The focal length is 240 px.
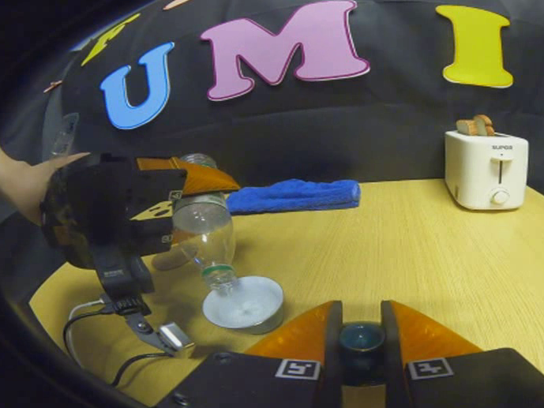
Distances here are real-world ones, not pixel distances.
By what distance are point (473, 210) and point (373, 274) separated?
9.65 inches

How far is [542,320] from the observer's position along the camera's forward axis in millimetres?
75

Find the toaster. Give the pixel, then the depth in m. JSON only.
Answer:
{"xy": [487, 169], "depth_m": 0.254}

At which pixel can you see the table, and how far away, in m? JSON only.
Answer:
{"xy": [485, 278], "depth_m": 0.164}

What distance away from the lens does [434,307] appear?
16.5 cm

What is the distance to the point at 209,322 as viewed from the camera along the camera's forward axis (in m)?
0.235

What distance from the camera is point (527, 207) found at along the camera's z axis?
24.6 cm

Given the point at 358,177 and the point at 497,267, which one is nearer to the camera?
the point at 497,267

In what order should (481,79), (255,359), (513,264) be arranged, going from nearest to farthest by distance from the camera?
(255,359) → (513,264) → (481,79)

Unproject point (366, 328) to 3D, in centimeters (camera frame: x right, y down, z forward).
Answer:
(4.2, 7.0, 9.6)

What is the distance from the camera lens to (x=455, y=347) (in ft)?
0.184

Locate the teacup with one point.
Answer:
(245,304)

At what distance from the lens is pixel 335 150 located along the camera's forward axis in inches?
20.25

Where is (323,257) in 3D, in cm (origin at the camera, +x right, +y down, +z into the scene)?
(6.6, 8.0, 30.4)

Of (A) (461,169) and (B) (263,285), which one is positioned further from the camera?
(A) (461,169)

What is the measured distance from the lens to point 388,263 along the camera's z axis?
0.821 ft

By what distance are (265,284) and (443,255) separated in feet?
0.706

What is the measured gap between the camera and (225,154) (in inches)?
24.16

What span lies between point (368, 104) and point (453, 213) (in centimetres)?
30.1

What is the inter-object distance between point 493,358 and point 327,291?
0.689 ft
